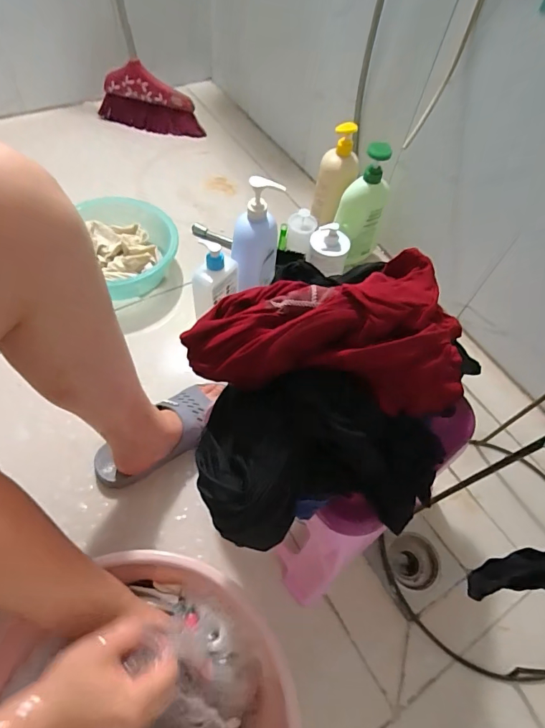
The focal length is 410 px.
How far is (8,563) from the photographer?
0.33 meters

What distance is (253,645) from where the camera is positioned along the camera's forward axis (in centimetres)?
48.6

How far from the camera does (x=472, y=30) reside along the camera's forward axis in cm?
68.0

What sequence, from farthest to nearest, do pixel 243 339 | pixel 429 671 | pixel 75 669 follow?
pixel 429 671, pixel 75 669, pixel 243 339

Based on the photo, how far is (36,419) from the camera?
739 mm

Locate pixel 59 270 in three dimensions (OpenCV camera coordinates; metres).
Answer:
(-0.173, -0.076, 0.337)

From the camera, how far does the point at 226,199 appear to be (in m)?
1.11

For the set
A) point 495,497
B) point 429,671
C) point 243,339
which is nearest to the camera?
point 243,339

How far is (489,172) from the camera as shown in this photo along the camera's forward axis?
0.75 meters

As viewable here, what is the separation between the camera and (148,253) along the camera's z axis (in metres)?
0.89

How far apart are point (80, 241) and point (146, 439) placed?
34.3 cm

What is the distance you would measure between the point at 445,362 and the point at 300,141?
1.22 m

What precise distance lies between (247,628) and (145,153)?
4.050 feet

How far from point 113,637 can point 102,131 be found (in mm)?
1326

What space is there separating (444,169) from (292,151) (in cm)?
69.7

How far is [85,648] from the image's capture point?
35.0 cm

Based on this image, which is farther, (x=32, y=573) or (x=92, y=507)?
(x=92, y=507)

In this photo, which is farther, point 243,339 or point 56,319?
point 56,319

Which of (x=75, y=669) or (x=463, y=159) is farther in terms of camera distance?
(x=463, y=159)

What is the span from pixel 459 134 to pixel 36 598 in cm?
89.9

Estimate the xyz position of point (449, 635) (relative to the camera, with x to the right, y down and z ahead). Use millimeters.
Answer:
(259, 396, 606)

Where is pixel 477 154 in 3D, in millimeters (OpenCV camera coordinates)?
(367, -375, 743)

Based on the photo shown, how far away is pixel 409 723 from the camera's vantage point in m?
0.57
